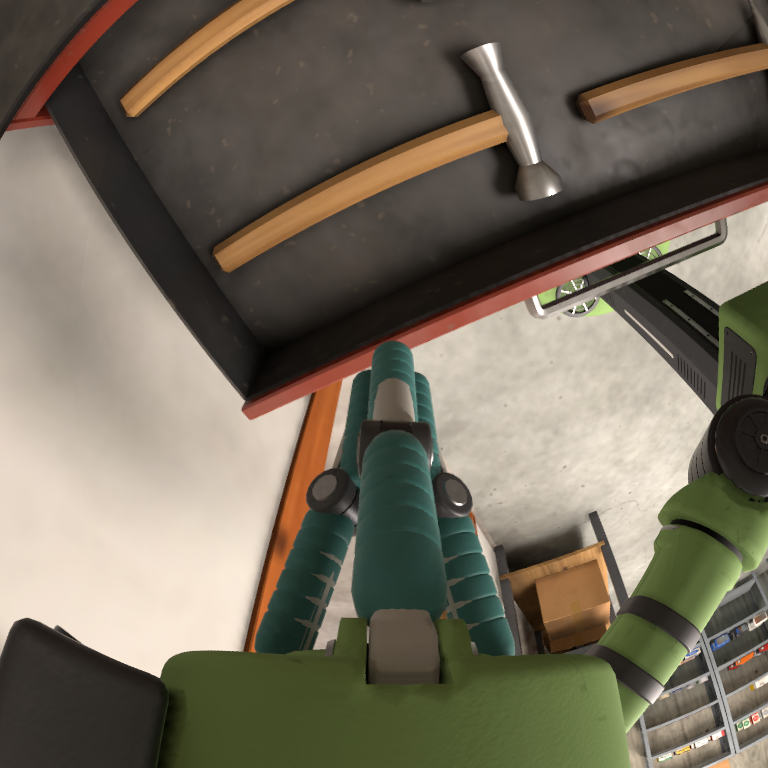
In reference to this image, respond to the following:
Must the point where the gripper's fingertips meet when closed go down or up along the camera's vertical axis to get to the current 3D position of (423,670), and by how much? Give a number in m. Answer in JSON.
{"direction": "down", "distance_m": 0.029}

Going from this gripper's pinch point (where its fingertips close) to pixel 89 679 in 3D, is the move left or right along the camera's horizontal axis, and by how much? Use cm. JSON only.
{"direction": "left", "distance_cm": 3.6}

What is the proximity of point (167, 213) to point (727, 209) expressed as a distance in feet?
1.498

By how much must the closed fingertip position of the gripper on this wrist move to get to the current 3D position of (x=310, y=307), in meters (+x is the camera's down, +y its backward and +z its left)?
(-0.071, -0.211, 0.068)

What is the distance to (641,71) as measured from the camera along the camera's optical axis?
20.2 cm

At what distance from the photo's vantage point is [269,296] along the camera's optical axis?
0.337m

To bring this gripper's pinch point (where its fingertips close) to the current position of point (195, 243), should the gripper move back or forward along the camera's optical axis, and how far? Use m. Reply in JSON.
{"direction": "forward", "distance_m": 0.176}

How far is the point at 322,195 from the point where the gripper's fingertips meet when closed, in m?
0.203

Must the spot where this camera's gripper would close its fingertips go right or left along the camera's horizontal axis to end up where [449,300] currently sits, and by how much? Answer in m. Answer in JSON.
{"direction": "right", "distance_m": 0.043}

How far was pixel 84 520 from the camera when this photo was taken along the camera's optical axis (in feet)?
0.938

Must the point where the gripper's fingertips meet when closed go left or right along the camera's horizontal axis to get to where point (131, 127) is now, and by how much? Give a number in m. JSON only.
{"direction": "left", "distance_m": 0.223}

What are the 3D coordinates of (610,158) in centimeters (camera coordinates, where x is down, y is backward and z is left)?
(-18.8, -25.2, -18.9)

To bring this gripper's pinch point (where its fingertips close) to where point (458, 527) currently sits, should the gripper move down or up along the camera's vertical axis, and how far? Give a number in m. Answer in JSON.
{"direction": "down", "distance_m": 0.033}

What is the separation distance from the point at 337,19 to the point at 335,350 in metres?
0.263

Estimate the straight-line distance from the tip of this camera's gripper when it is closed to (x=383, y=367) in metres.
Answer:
0.016

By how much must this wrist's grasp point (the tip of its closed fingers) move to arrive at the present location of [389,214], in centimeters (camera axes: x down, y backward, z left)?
(-13.8, -16.3, -0.2)

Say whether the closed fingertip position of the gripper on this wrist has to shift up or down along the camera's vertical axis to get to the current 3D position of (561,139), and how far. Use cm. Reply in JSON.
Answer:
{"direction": "up", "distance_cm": 19.8}

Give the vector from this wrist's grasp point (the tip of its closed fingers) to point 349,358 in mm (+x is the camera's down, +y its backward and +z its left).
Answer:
(-21, -148, 27)

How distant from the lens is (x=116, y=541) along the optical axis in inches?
12.21

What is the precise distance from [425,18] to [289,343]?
30.8 cm
